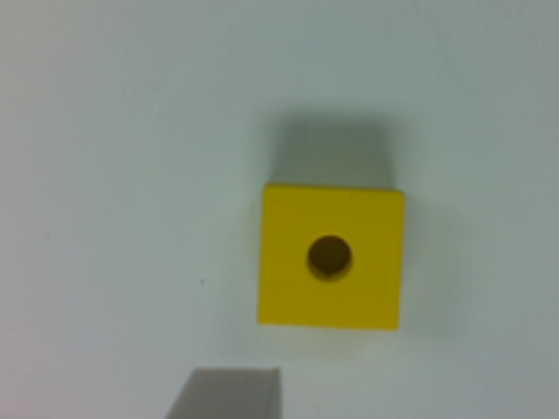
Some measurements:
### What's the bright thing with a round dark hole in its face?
A yellow block

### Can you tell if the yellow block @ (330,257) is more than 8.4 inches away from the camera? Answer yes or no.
yes

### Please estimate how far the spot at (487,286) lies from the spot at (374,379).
2.2 inches

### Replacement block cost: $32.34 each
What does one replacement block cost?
$32.34

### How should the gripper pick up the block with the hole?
Grip it by two opposite sides

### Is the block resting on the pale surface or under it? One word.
On

